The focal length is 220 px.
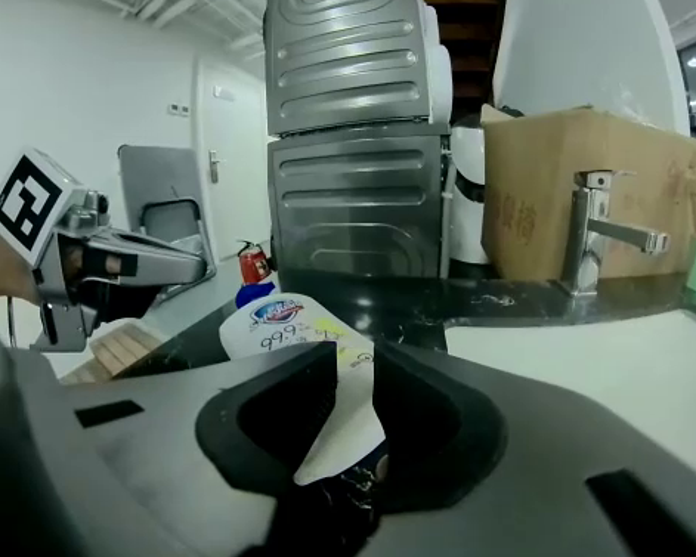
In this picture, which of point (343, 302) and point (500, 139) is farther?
point (500, 139)

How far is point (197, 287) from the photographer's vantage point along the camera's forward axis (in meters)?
1.631

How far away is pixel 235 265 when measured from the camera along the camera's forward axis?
208.1 cm

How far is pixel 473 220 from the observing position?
106.1 centimetres

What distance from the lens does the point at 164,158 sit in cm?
124.5

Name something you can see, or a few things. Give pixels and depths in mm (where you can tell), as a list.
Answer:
- metal faucet (599, 226)
- cardboard box (534, 191): 356 mm

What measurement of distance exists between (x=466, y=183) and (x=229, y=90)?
101.94 inches

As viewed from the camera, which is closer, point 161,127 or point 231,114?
point 161,127

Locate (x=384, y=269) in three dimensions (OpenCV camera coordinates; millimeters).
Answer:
(106, -24, 639)

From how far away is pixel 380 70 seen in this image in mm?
410

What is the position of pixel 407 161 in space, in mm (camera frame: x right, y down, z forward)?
(150, -288, 498)

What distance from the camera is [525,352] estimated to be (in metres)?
0.203

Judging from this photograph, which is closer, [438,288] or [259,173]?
[438,288]

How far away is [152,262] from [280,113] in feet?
1.954

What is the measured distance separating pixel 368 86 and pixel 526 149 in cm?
41.1

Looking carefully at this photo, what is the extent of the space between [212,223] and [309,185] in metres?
1.898

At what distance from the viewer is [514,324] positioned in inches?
9.34

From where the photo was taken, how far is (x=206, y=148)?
5.693ft
